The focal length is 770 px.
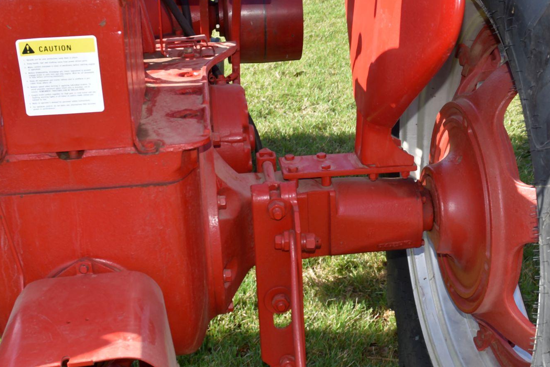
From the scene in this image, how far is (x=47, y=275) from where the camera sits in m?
1.70

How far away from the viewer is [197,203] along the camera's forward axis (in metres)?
1.76

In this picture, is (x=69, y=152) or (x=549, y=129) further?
(x=69, y=152)

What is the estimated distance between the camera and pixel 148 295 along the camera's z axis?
1.63 m

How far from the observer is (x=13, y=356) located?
1.46 meters

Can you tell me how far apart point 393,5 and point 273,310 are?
0.81 meters

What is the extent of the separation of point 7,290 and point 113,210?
0.30 m

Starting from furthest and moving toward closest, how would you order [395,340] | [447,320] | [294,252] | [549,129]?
[395,340]
[447,320]
[294,252]
[549,129]

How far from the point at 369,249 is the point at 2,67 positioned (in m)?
1.01

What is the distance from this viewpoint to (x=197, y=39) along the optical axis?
103 inches

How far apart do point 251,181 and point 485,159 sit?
612mm

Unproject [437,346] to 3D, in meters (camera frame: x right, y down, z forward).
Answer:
(0.49, 0.49, 2.26)

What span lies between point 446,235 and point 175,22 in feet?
5.54

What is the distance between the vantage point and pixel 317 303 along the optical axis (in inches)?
119

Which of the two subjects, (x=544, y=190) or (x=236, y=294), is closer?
(x=544, y=190)

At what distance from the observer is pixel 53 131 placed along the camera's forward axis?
156 cm

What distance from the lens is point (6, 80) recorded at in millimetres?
1525

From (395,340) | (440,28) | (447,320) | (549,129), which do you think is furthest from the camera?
(395,340)

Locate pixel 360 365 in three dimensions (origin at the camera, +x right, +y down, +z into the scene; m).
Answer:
(0.30, 0.64, 2.68)

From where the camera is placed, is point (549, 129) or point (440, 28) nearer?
point (549, 129)

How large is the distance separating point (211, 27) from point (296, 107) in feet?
5.64

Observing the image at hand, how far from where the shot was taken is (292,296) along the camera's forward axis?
1.78m

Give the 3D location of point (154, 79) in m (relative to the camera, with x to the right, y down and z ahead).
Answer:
(-0.30, -0.26, 2.00)
